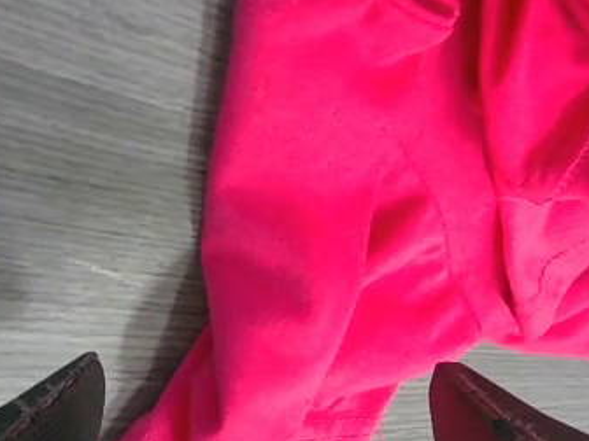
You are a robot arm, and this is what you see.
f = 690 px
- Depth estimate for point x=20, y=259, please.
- About 15.4 cm.
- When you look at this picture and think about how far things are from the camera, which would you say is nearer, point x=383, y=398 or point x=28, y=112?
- Point x=28, y=112.
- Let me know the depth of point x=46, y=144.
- About 14.9 cm.
